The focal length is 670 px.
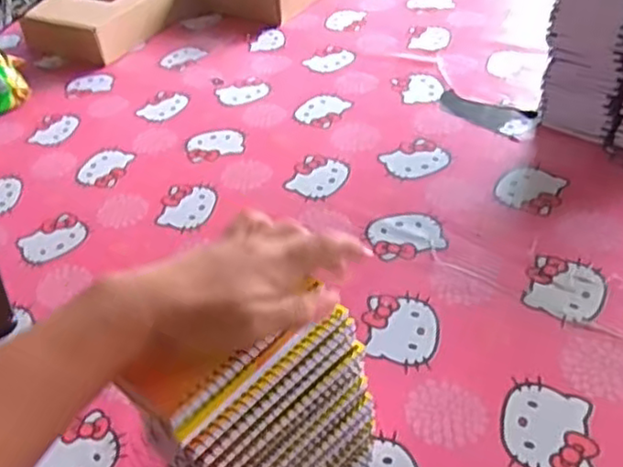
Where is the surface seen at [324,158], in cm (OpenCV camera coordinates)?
(1.7, -9.7, 87.0)

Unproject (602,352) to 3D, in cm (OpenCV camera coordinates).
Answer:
(25.9, 10.6, 61.3)

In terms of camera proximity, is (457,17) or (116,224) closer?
(116,224)

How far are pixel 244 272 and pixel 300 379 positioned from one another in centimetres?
8.1

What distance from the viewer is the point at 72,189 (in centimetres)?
89.2

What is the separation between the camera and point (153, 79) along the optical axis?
42.72 inches

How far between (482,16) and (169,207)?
25.48 inches

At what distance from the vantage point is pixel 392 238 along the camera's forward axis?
746mm

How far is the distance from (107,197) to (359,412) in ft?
1.683

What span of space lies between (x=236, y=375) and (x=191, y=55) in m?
0.841

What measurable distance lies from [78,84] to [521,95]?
2.313 feet

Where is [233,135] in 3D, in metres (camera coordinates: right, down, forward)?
(-0.111, -0.139, 0.939)

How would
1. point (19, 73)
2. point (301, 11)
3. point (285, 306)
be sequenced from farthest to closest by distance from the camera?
point (301, 11) → point (19, 73) → point (285, 306)

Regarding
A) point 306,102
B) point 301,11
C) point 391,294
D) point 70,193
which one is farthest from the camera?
point 301,11

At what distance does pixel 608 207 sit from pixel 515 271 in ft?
0.492

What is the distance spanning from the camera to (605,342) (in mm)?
621

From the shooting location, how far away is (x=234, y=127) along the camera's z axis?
3.114ft

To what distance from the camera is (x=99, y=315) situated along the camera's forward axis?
1.172ft

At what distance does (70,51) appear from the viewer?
117.9cm

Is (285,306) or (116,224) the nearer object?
(285,306)

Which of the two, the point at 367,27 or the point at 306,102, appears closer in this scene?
the point at 306,102

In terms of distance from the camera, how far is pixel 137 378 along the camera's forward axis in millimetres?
374

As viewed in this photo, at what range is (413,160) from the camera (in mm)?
851
